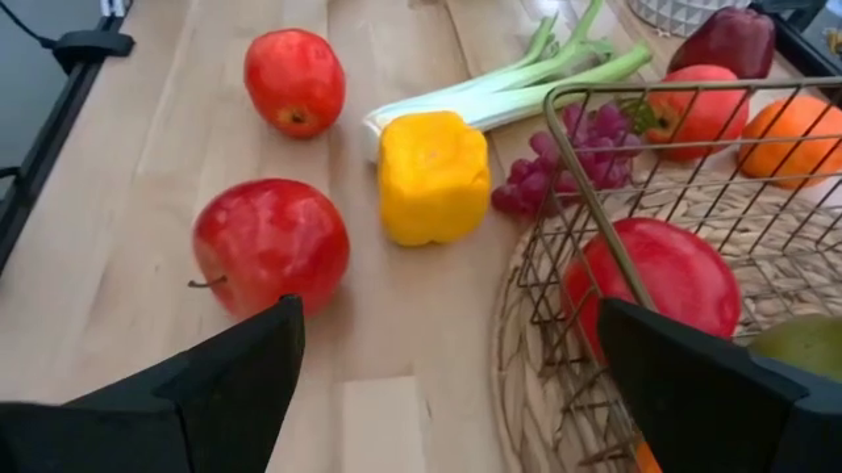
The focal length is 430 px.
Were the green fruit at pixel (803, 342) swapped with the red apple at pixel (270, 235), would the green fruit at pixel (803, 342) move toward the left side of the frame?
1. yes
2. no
1
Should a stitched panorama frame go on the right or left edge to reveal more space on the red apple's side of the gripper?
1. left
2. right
1
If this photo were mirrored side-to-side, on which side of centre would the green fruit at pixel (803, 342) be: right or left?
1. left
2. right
1
